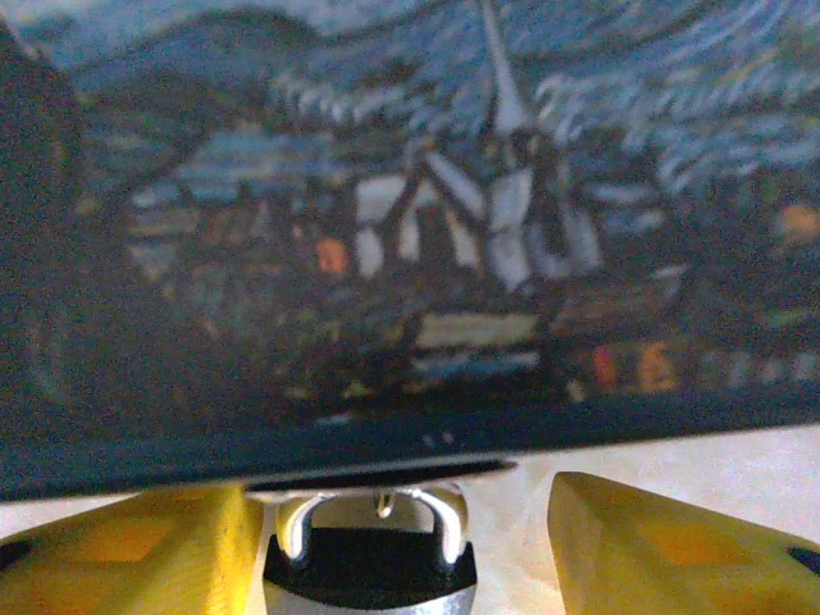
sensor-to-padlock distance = 3.2 inches.
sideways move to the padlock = 0.3 inches to the left.
